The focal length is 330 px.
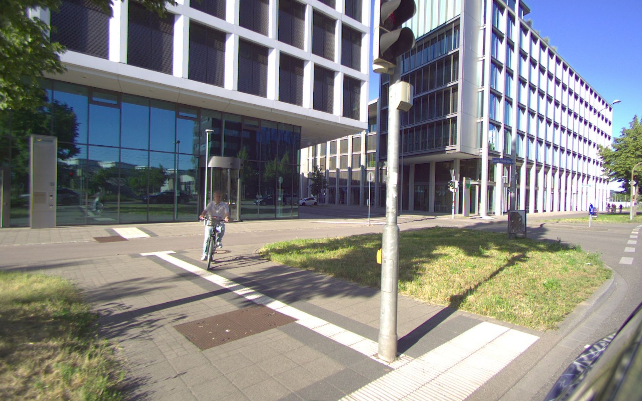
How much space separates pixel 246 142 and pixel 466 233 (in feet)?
44.1

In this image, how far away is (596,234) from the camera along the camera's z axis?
14.9 meters

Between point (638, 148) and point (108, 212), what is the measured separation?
50427 mm

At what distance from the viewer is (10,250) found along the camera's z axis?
9194 millimetres

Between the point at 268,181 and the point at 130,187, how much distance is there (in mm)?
8116

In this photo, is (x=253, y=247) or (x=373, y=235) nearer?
(x=253, y=247)

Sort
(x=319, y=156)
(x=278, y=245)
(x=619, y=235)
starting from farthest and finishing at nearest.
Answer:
(x=319, y=156) → (x=619, y=235) → (x=278, y=245)

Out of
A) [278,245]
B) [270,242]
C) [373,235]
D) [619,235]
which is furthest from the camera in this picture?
[619,235]

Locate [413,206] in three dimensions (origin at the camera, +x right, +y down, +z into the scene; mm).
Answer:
(14133, 1401, 48295)

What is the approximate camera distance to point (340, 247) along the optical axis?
9.81 m

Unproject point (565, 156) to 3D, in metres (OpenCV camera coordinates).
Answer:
(42.85, -6.65, 57.06)

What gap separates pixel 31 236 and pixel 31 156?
403 cm

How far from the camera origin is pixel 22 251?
30.2ft

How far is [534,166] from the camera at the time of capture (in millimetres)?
47623

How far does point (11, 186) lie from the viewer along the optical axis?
1395 cm

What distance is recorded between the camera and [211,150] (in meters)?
19.4

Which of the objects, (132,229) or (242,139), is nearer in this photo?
(132,229)

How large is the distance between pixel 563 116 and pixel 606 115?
34226mm

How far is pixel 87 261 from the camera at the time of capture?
8.03 meters

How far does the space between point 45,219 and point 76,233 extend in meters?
2.75

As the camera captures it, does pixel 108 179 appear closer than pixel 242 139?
Yes

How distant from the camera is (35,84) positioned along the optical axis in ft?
15.5

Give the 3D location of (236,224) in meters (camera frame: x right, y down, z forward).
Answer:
(-4.16, 1.37, 17.30)
